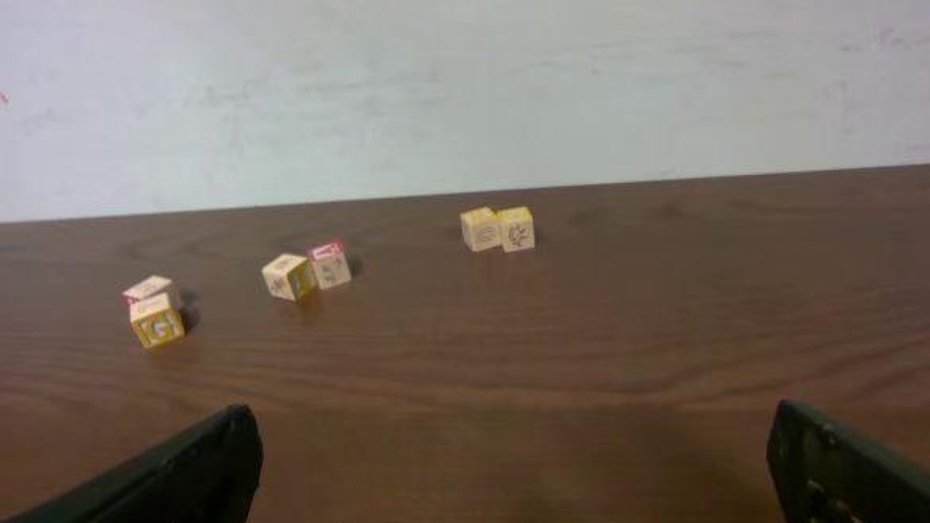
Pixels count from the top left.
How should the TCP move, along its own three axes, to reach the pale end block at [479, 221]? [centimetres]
left 2.6 cm, down 9.8 cm, forward 38.2 cm
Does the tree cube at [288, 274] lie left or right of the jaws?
left
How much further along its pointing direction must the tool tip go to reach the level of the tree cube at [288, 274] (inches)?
12.7 in
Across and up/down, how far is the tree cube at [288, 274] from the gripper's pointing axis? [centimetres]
left 18.7 cm, down 12.4 cm
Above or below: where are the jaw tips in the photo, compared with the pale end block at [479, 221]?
below
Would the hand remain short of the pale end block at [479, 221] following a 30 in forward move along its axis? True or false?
false
